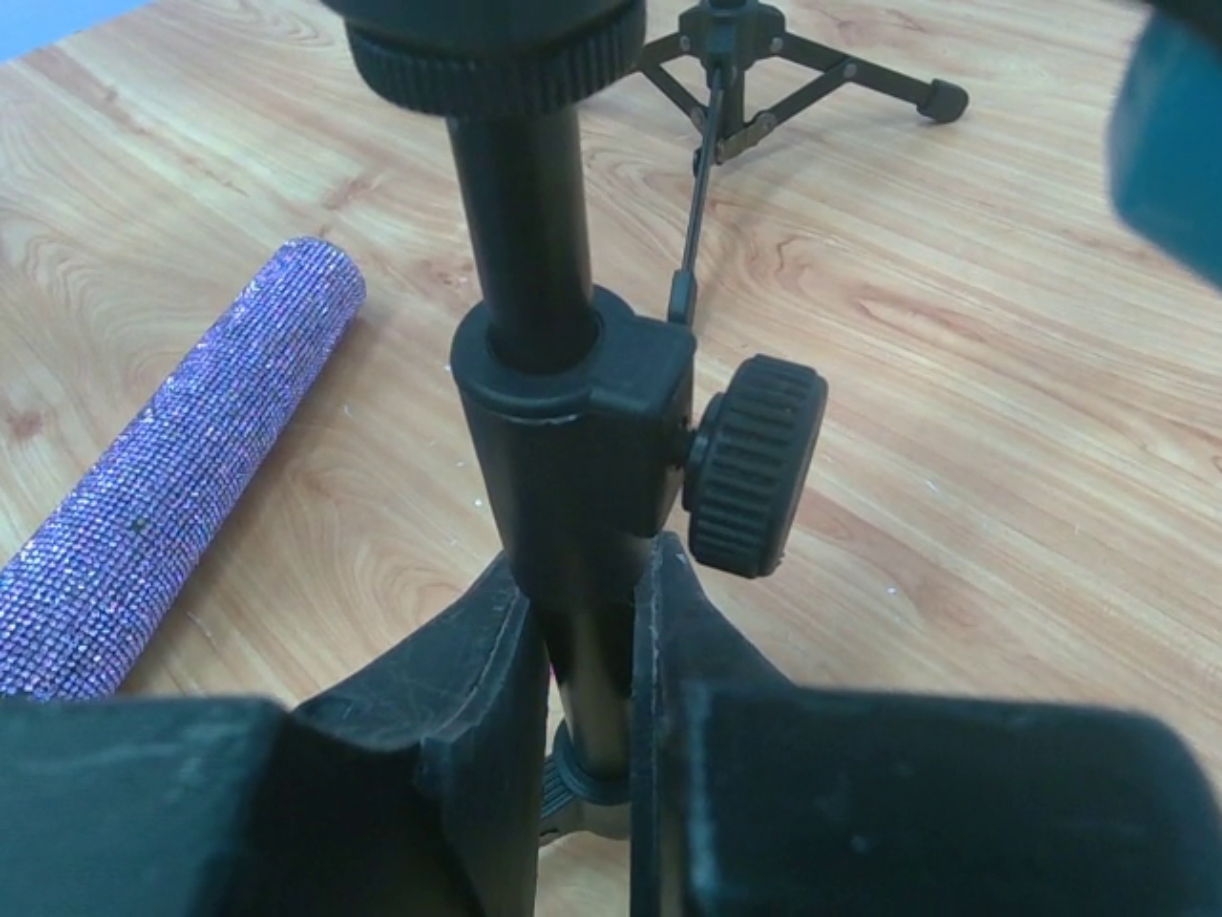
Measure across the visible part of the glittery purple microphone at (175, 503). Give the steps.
Physical span ≈ 3.8 cm
Edges: (109, 447), (212, 535)
Span in pixels = √((212 − 109)² + (535 − 447)²) = 135 px
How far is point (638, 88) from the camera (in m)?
0.426
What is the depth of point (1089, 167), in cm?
34.9
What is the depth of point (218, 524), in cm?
25.3
